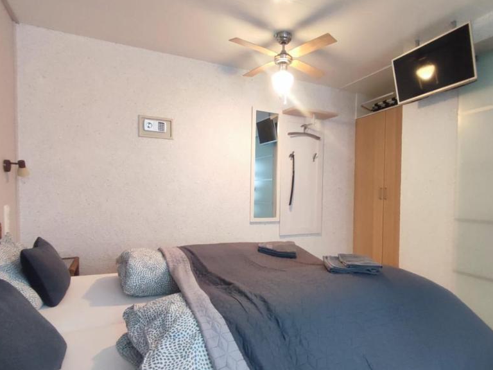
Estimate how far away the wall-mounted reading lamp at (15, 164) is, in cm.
210.0
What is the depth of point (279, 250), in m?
2.03
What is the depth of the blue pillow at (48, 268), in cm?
143.3
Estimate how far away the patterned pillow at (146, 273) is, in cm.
163.6
